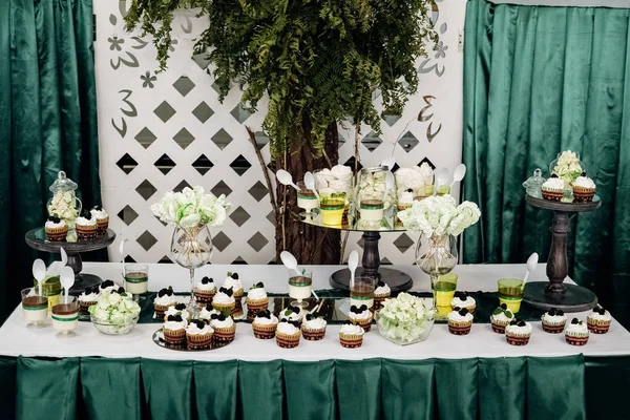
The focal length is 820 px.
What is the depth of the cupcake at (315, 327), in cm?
253.7
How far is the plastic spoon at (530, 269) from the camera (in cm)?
286.3
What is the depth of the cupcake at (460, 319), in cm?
259.6
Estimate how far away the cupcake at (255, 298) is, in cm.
273.8
